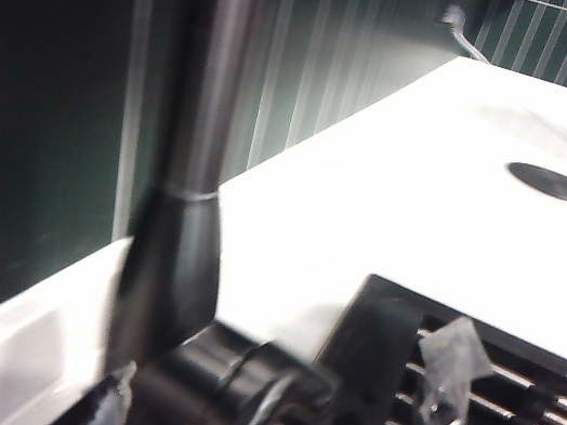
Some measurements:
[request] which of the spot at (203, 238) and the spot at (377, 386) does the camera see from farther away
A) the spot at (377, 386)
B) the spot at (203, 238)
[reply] A) the spot at (377, 386)
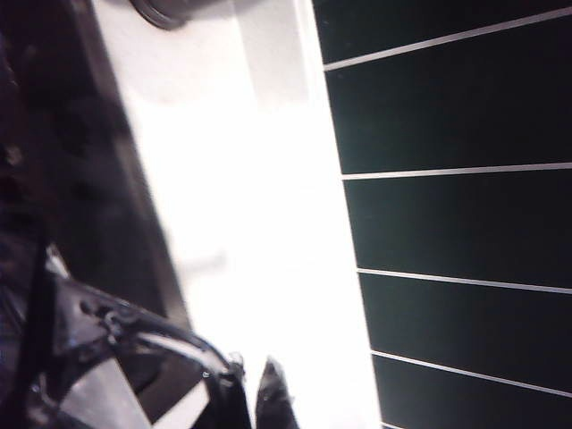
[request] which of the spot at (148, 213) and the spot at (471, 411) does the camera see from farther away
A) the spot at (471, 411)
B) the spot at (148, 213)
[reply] A) the spot at (471, 411)
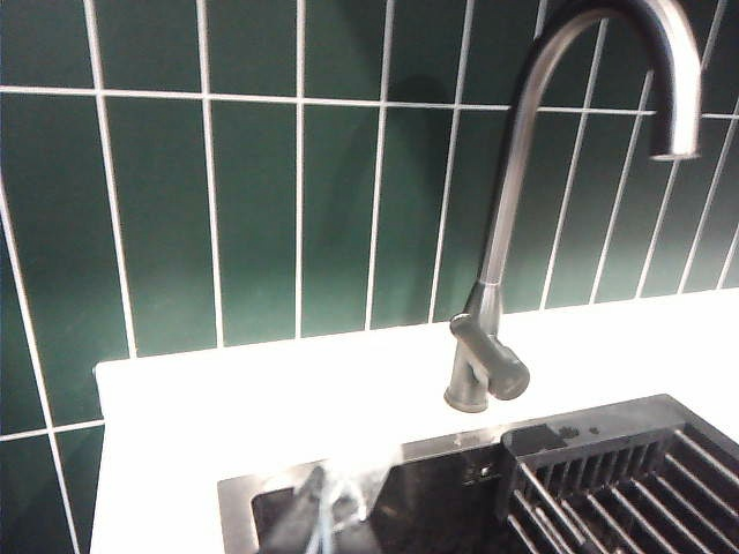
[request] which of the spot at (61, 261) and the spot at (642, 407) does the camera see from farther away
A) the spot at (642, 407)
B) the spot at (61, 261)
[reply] A) the spot at (642, 407)
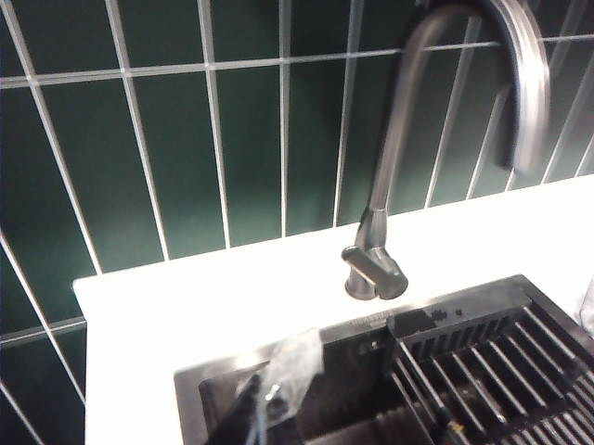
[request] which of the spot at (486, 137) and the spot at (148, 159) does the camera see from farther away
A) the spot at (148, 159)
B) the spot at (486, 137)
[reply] B) the spot at (486, 137)
